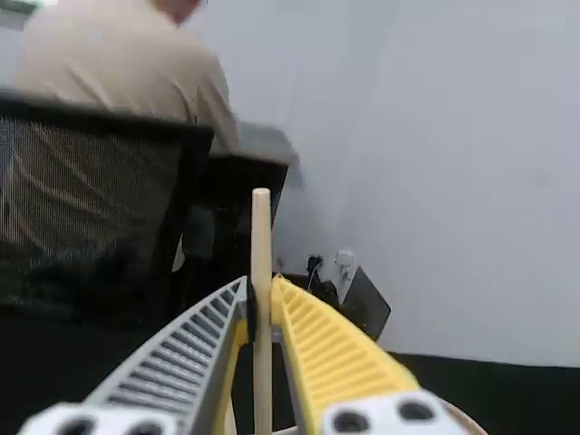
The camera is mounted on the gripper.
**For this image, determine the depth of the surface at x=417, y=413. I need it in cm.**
7 centimeters

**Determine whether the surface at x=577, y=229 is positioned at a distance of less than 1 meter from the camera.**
Yes

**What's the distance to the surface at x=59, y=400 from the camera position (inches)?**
15 inches

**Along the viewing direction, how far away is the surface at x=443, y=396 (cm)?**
54 centimeters

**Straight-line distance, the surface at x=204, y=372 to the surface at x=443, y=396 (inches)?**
21 inches

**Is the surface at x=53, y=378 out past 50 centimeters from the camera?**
No

